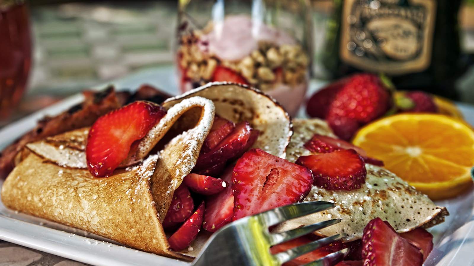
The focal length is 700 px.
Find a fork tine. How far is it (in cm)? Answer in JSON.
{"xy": [292, 211], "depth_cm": 30.3}
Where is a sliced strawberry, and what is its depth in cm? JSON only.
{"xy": [267, 182], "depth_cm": 32.6}
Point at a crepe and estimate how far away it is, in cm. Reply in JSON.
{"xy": [363, 199], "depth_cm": 33.9}
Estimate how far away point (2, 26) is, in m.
0.506
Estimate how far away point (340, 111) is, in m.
0.481
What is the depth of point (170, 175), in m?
0.331
